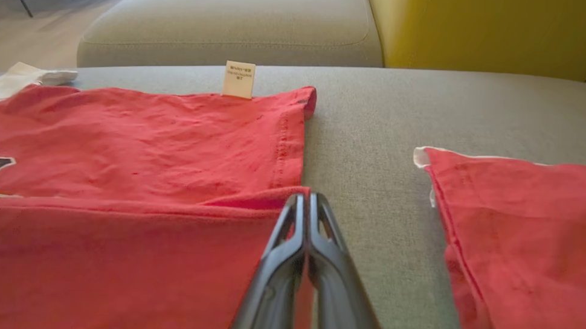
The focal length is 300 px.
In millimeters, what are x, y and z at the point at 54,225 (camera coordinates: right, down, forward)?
(-119, 31, 149)

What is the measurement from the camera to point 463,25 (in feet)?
1.39

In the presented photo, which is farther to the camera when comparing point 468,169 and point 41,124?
point 41,124

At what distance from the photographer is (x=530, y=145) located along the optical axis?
8.99 inches

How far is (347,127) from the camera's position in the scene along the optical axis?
245 millimetres

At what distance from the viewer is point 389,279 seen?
151 millimetres

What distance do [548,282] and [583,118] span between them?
26.7 cm

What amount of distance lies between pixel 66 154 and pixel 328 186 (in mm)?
188

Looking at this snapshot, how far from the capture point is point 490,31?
1.376ft

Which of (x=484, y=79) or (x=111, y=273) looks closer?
(x=111, y=273)

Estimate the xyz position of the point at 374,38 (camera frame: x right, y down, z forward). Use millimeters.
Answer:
(147, -226, 537)

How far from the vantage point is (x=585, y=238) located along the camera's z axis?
0.12m

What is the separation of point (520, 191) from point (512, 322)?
7.3cm

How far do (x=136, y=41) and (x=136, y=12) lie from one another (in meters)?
0.08

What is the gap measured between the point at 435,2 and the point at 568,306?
0.44 m

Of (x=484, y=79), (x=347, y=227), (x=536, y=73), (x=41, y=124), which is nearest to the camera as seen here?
(x=347, y=227)

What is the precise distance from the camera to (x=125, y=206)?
0.510ft

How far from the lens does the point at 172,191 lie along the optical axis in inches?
7.23

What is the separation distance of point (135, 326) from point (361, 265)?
0.11 metres

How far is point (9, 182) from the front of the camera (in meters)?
0.20

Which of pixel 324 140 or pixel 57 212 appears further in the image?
pixel 324 140

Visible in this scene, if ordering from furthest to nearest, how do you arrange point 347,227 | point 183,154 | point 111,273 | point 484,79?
point 484,79 → point 183,154 → point 347,227 → point 111,273

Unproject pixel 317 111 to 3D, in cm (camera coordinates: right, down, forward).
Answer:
(2.2, -4.6, 26.4)
